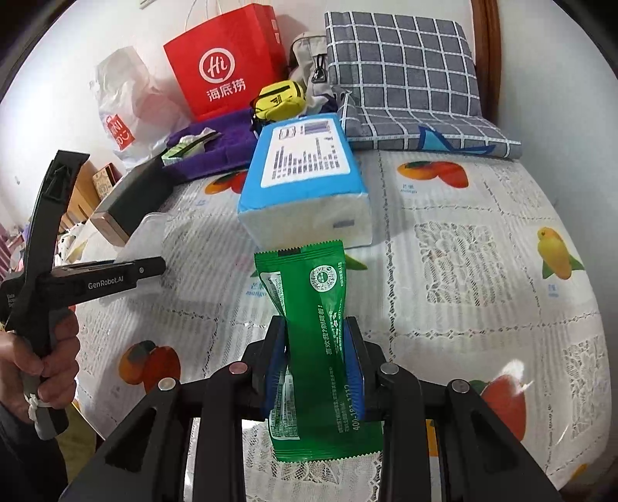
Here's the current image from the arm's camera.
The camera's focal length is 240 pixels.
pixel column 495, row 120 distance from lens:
0.386 meters
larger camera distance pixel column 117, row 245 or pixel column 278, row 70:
pixel column 278, row 70
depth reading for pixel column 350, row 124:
0.262 meters
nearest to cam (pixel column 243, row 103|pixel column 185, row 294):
pixel column 185, row 294
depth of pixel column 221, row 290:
0.182 meters
